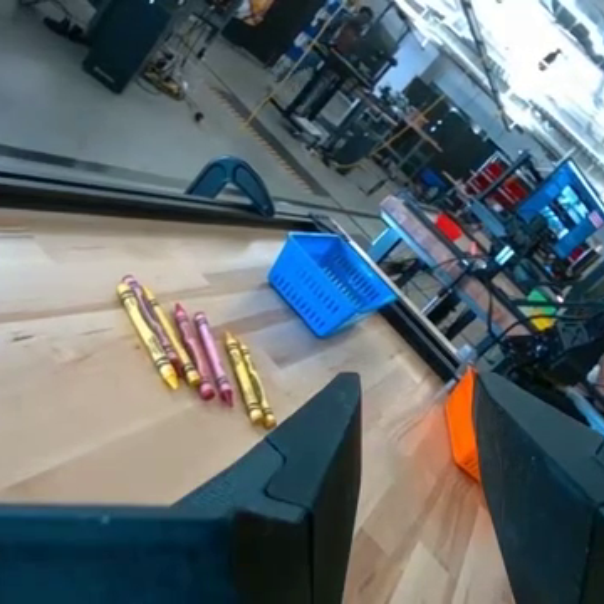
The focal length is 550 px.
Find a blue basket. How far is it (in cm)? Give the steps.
Pixel: (334, 291)
Opposite edges: (286, 243), (361, 318)
Size in the image = sqrt((361 - 286)^2 + (318 - 243)^2) = 106 px
Physical size ≈ 10.7 cm
Depth = focal length * physical size / size in the image = 550 * 10.7 / 106 = 55.5 cm
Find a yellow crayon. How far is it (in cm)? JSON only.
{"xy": [126, 294], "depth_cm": 37.8}
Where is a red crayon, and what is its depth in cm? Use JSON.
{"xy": [190, 338], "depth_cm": 39.5}
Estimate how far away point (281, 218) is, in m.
0.718
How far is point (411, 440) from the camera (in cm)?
55.3
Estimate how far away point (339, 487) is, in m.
0.073
